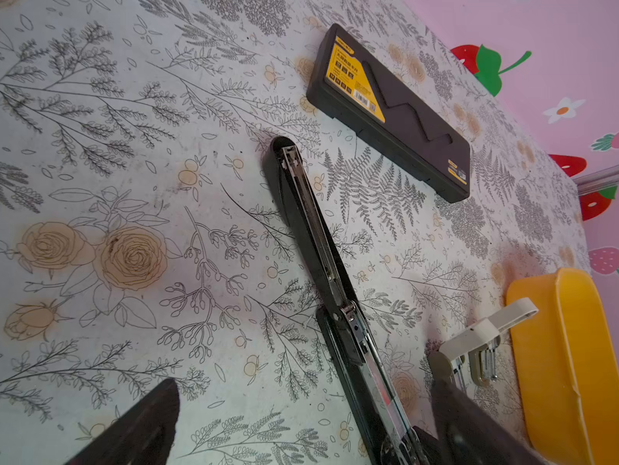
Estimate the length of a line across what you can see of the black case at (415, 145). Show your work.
Actual size ≈ 24.8 cm
Endpoints: (317, 57), (469, 194)
Size in the image = √((469 − 317)² + (194 − 57)²) = 205 px
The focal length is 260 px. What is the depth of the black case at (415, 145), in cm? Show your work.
Depth = focal length × actual size ÷ size in the image = 260 × 24.8 ÷ 205 = 31.5 cm
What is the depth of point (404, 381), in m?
0.264
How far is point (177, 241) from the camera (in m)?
0.186
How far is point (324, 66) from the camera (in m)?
0.259
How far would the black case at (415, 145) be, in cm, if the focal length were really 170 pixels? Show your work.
Depth = focal length × actual size ÷ size in the image = 170 × 24.8 ÷ 205 = 20.6 cm
